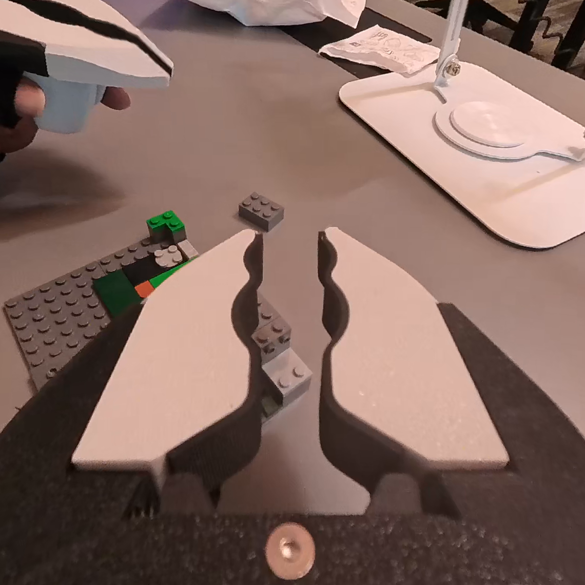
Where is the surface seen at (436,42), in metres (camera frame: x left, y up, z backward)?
(-0.162, 0.281, -0.440)

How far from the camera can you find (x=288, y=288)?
0.23 m

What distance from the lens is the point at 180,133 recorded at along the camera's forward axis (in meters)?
0.31

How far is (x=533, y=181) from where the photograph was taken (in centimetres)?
29.2

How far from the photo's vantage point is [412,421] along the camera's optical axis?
0.07 meters

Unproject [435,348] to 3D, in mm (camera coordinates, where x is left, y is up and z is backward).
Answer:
(-29, -11, -84)

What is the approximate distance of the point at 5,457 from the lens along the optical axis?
0.07 meters

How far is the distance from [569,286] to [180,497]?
25.5 cm

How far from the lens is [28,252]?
9.19 inches

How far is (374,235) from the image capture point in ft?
0.84

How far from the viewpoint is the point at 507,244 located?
259 millimetres

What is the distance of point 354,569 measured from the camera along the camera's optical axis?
5.1 cm

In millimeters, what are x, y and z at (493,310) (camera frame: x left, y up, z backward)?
(-110, -8, -227)
